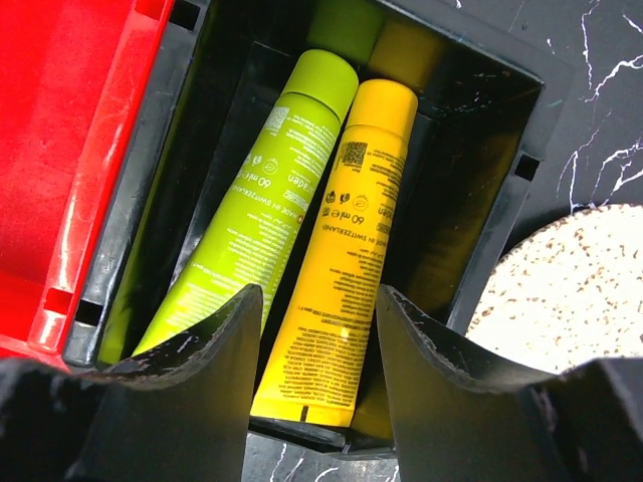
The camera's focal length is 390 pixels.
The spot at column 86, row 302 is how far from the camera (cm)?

11.6

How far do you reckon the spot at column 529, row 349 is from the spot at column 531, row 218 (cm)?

7.3

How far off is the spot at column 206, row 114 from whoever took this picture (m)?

0.147

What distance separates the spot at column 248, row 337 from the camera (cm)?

11.9

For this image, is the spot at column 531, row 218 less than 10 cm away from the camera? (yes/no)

No

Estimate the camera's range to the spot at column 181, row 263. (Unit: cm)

18.8

